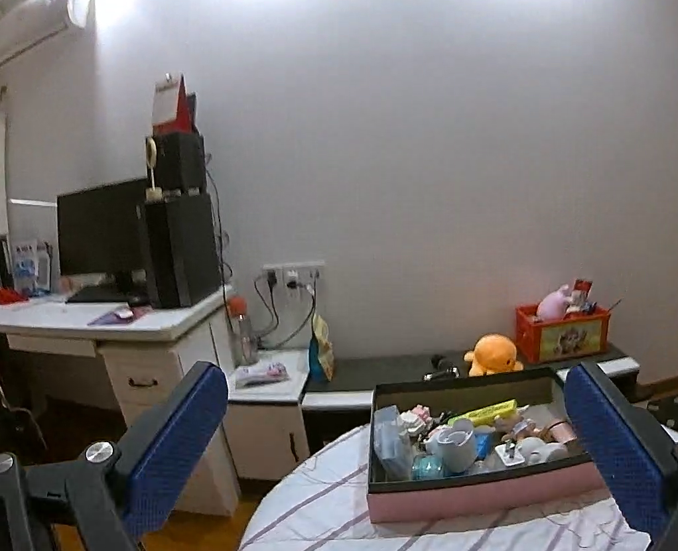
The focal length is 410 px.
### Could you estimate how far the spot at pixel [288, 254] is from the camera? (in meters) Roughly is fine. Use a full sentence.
Seen from the camera, the spot at pixel [288, 254] lies at a depth of 1.57 meters.

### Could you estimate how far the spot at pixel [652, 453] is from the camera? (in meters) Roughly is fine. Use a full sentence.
Seen from the camera, the spot at pixel [652, 453] lies at a depth of 0.06 meters.

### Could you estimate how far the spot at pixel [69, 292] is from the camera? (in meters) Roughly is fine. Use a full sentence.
Seen from the camera, the spot at pixel [69, 292] lies at a depth of 1.65 meters.

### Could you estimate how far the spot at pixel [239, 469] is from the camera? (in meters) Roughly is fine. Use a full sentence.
Seen from the camera, the spot at pixel [239, 469] lies at a depth of 1.35 meters.

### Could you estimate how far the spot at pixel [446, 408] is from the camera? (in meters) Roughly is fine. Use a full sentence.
Seen from the camera, the spot at pixel [446, 408] lies at a depth of 0.59 meters.

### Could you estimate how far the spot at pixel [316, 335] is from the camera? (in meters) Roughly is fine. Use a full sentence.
Seen from the camera, the spot at pixel [316, 335] lies at a depth of 1.40 meters.

